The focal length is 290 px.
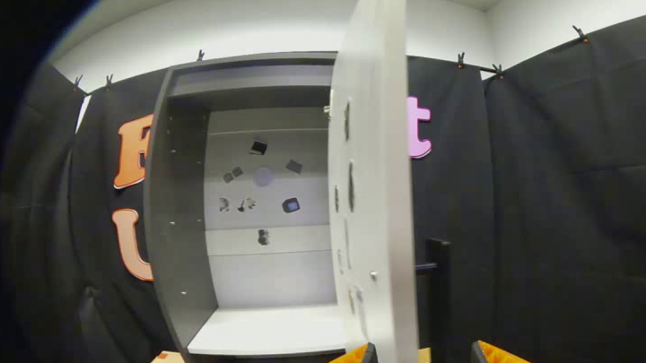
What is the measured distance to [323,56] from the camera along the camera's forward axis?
22.18 inches

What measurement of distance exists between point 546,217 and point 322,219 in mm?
798

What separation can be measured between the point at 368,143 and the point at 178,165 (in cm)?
55.9

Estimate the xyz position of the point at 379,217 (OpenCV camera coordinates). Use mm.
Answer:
(30, 22, 154)

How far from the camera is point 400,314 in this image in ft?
0.451

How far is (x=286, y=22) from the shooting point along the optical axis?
1.273 metres

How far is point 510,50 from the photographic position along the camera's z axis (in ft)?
4.120

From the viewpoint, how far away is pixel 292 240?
0.785 meters

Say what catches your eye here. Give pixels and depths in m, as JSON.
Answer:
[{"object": "cabinet", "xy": [189, 231], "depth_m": 0.655}]

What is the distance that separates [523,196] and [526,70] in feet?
2.154

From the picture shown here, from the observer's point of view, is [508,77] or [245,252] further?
[508,77]

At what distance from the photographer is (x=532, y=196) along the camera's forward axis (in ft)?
2.996

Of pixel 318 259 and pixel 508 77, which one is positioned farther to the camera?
pixel 508 77

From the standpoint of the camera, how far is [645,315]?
0.339 m

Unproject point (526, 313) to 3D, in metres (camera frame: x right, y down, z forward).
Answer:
(0.769, 0.593, 0.836)

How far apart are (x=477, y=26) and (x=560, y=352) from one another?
2.022 metres

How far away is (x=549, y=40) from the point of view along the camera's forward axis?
96.1 cm

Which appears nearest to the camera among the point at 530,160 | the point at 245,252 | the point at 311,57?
the point at 311,57
